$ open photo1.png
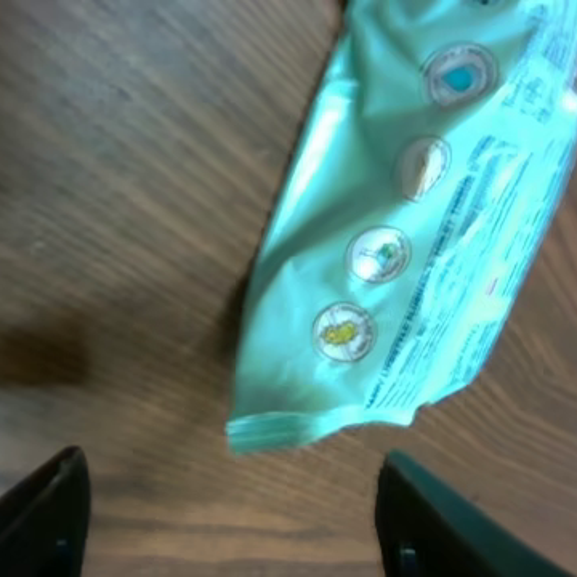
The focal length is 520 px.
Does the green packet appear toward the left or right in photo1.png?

Right.

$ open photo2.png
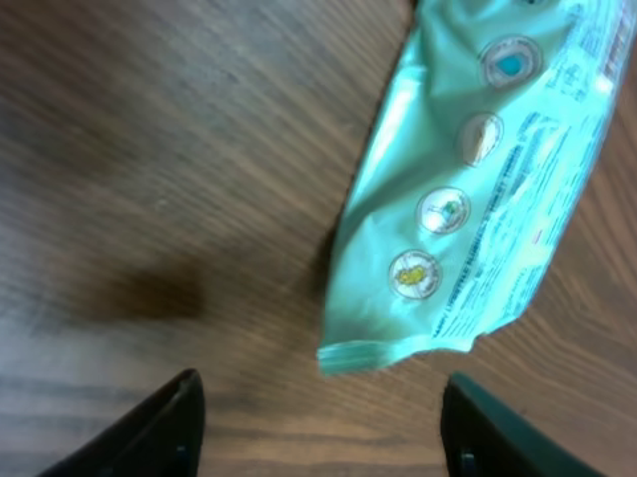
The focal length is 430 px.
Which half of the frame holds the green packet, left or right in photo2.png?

Right.

